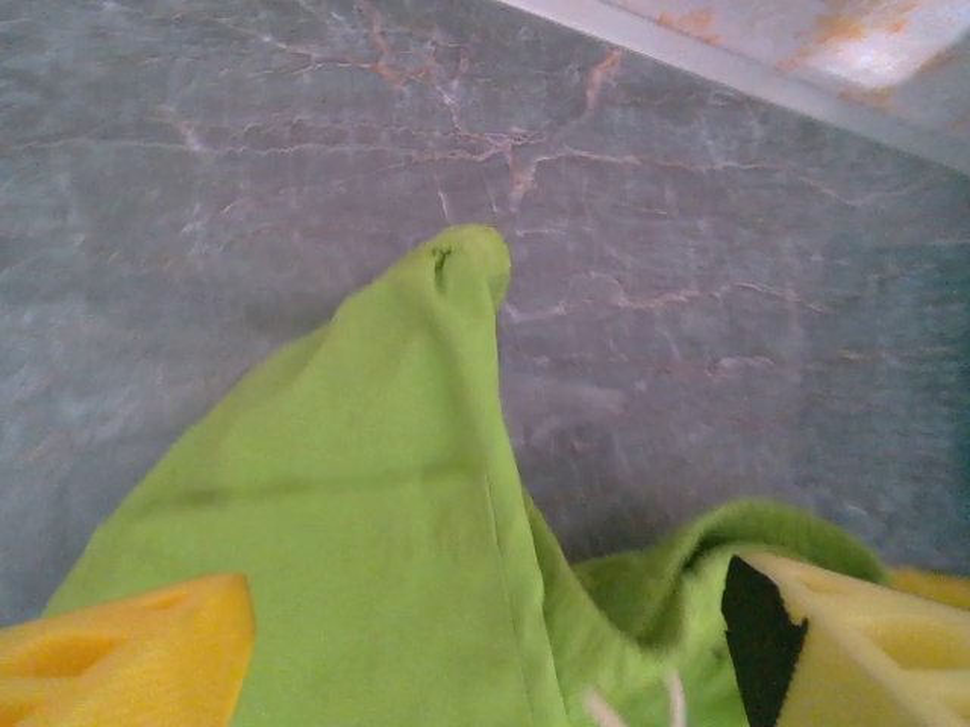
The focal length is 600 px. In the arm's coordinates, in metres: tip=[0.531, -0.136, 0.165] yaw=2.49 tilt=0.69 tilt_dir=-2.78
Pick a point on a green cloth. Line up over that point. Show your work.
Green cloth: at (349, 480)
Where the gripper would land: (362, 515)
Offset right in the picture ≈ -0.004 m
Offset up in the picture ≈ 0.011 m
Picture right, in the arm's axes = (cos(yaw), sin(yaw)) = (cos(2.49), sin(2.49)) = (-0.795, 0.606)
Picture up, in the arm's axes = (-sin(yaw), cos(yaw)) = (-0.606, -0.795)
Move = offset right * picture right + offset up * picture up = -0.004 * (-0.795, 0.606) + 0.011 * (-0.606, -0.795) = (-0.003, -0.011) m
Target = tip + move = (0.531, -0.136) + (-0.003, -0.011) = (0.528, -0.147) m
Length of the move = sqrt((-0.003)^2 + (-0.011)^2) = 0.011 m
Already lined up (within 0.02 m)? 0.011 < 0.02, so yes
